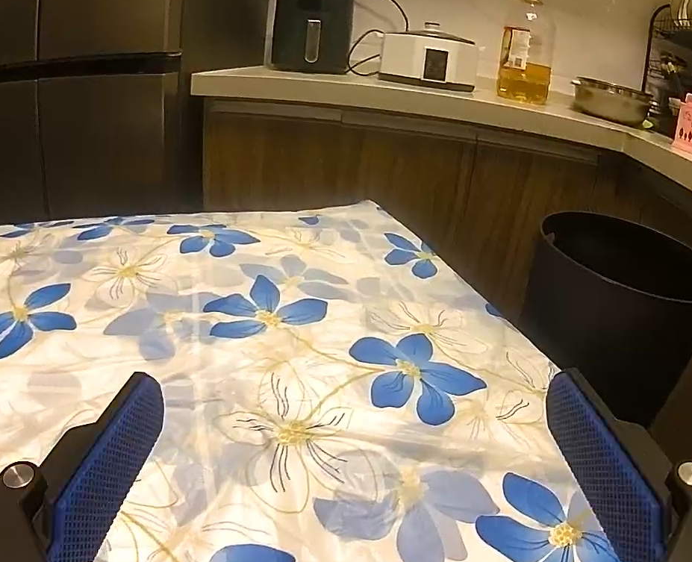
**Could you check which is nearer to the camera, the counter near [431, 98] or the bin near [617, 315]?
[a] the bin
[b] the counter**
a

**How far into the scene is point [458, 103], counting from the camera?
[a] 43.0 cm
[b] 21.1 cm
[c] 87.8 cm**
c

**Which is nearer to us in this shot, point [360, 257] or the cloth near [178, 360]?
[a] the cloth near [178, 360]
[b] point [360, 257]**
a

**Quick one: point [481, 103] or point [549, 54], which is farther out from the camera?
[a] point [549, 54]
[b] point [481, 103]**
a

**From this vantage point, how far off is point [485, 357]?
[a] 80.0 cm
[b] 25.3 cm
[c] 37.2 cm
[d] 54.5 cm**
c

**59 cm: is point [88, 204] farther than that from the camera?
[a] Yes
[b] No**
a

**What's the depth of point [295, 157] in this frame?
[a] 33.2 cm
[b] 57.2 cm
[c] 169.8 cm
[d] 98.5 cm**
d

